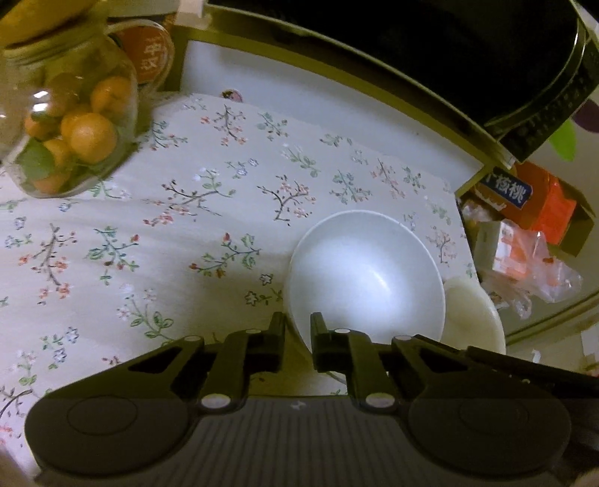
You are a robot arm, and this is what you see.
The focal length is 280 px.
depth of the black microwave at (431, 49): 188 mm
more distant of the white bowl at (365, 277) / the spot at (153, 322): the white bowl at (365, 277)
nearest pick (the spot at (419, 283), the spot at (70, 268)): the spot at (70, 268)
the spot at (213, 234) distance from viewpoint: 199 mm
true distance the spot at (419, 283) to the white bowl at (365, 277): 42 mm
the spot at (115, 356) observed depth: 133 mm
